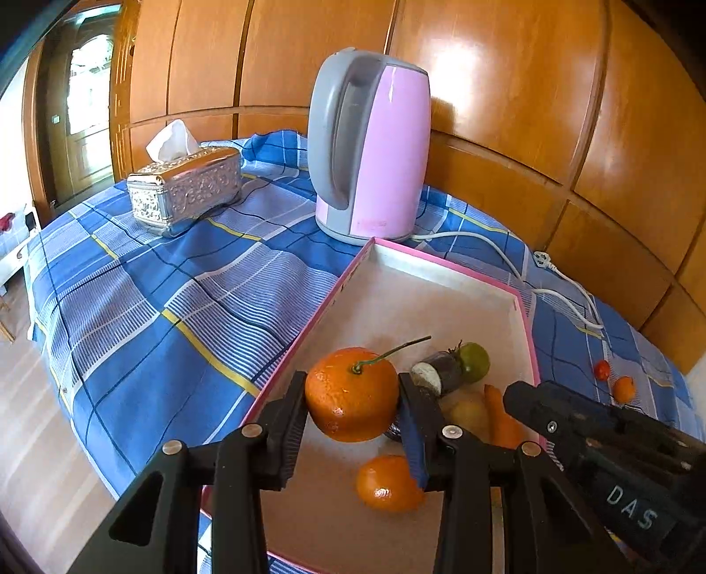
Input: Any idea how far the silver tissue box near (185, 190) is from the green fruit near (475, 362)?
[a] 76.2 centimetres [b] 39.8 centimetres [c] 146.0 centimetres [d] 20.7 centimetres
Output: [b] 39.8 centimetres
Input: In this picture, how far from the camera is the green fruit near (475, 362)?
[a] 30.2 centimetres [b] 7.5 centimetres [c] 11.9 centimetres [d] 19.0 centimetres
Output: [d] 19.0 centimetres
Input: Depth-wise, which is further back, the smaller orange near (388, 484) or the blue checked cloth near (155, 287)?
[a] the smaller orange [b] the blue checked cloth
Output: [b] the blue checked cloth
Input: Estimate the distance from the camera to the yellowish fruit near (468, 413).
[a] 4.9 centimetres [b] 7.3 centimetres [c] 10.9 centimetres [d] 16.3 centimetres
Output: [d] 16.3 centimetres
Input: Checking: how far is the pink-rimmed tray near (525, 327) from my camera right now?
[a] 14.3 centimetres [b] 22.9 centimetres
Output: [b] 22.9 centimetres
